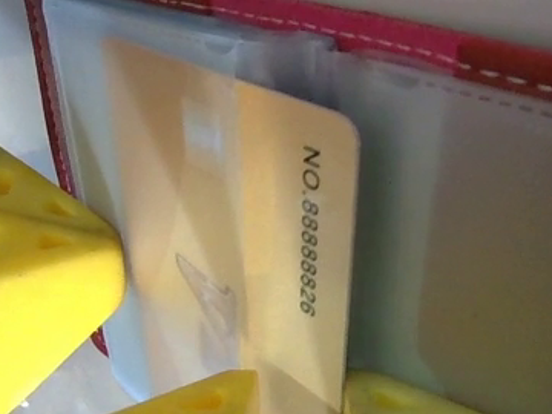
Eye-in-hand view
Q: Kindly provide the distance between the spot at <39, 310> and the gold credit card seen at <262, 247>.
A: 4.5 cm.
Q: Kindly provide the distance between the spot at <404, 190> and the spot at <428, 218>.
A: 0.5 cm.
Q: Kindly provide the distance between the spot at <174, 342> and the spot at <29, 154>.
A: 8.5 cm.
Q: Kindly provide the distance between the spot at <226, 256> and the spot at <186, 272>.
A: 1.4 cm.
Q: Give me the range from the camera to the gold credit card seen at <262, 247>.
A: 8.6 cm.
